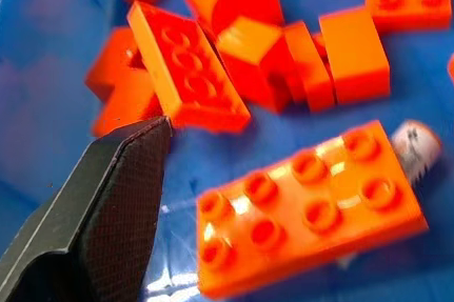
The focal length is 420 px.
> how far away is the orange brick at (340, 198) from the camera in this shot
about 4.5 in
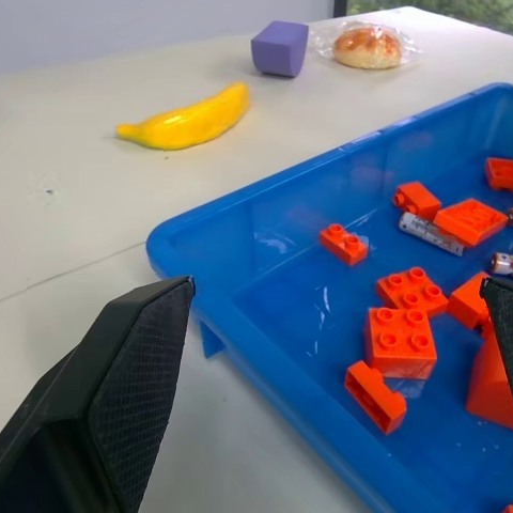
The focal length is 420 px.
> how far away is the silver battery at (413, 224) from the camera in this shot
about 11.4 in
